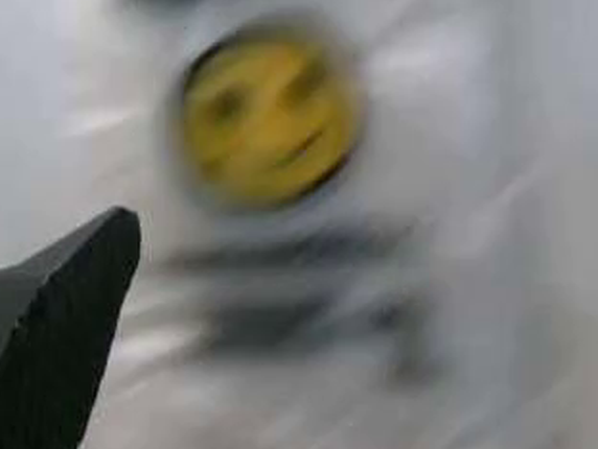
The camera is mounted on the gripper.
estimated width of the yellow smiley: 11.0 centimeters.
camera-to-yellow smiley distance: 38.5 centimeters.
